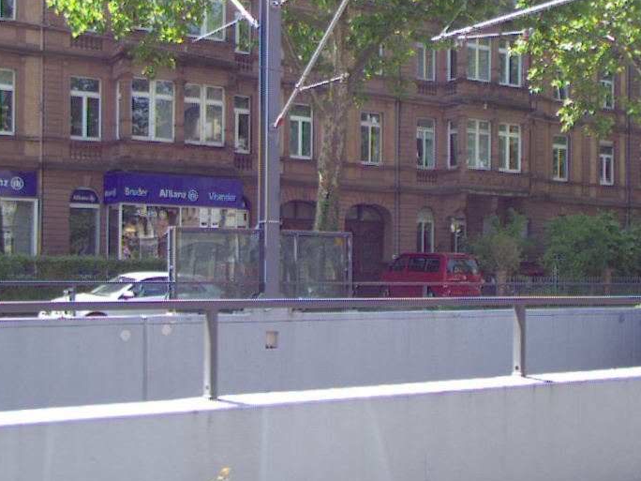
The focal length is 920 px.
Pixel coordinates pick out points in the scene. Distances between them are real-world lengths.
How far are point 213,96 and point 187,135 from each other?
5.93 ft

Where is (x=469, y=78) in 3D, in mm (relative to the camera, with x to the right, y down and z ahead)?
(6494, -6829, 41217)

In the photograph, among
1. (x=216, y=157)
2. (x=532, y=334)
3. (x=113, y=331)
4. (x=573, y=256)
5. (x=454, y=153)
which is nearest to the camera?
(x=113, y=331)

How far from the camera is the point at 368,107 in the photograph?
41.9m

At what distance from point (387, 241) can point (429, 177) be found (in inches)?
140

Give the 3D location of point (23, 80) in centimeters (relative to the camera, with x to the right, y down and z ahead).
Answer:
(-1024, -530, 3134)

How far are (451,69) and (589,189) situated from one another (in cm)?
1131

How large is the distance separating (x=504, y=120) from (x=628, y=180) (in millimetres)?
9765

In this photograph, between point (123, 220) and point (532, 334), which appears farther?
point (123, 220)

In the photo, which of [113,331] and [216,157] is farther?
[216,157]

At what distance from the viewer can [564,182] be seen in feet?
152

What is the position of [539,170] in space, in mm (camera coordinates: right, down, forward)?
(10531, -3263, 45462)

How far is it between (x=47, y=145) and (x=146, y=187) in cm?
368

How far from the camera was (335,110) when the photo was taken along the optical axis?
22.7 meters

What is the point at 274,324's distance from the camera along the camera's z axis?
13550 millimetres

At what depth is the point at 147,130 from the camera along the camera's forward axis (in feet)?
107

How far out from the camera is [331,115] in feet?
74.3

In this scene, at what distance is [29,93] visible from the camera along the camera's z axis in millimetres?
31441

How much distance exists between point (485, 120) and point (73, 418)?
3271cm

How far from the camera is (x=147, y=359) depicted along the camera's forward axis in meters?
12.4

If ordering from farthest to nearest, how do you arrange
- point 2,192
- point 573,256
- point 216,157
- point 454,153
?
1. point 454,153
2. point 573,256
3. point 216,157
4. point 2,192

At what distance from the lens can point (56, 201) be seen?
3167cm
